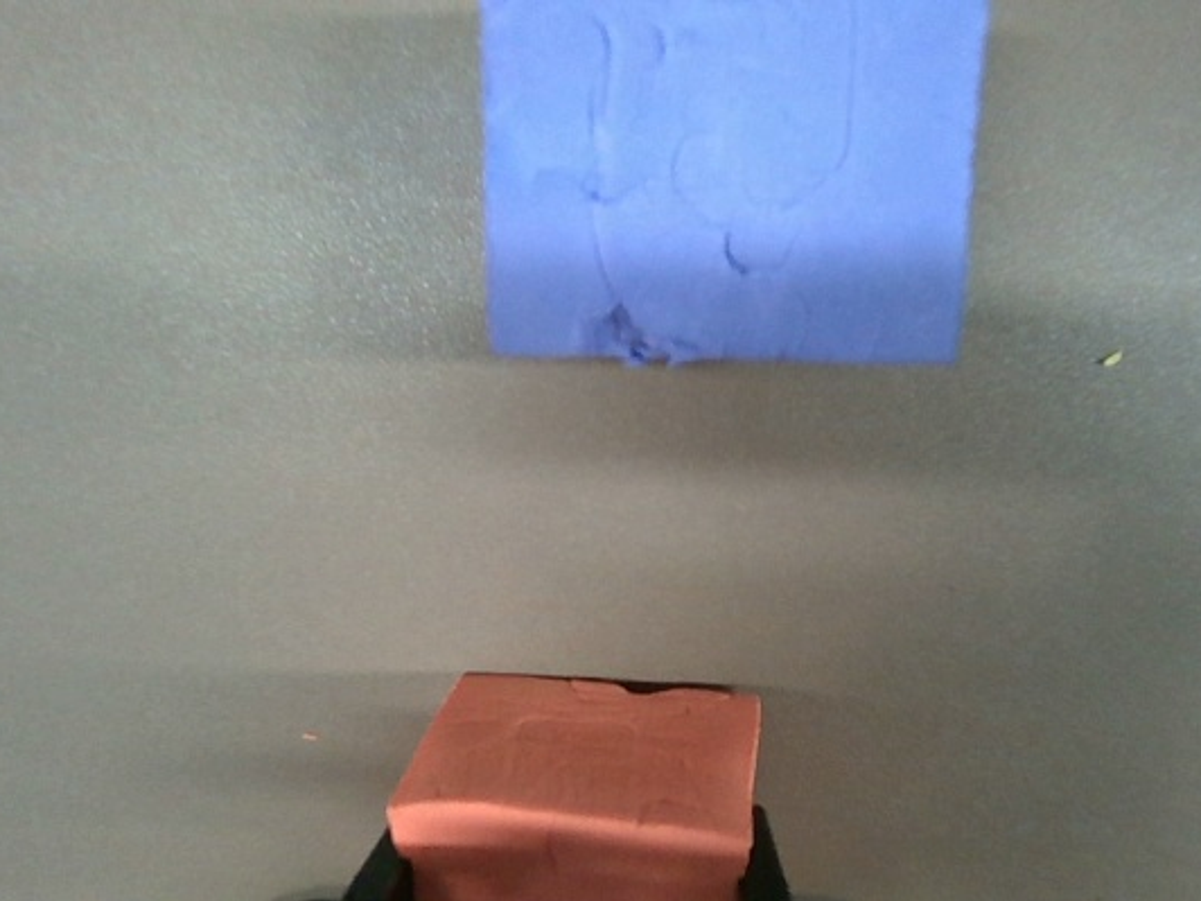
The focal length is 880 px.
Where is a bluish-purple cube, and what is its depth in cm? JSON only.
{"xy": [725, 184], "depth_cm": 10.9}
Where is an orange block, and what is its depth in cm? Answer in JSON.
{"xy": [574, 838], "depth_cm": 13.6}
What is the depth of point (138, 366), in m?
0.171
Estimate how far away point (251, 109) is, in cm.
15.9
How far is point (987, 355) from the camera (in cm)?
17.0
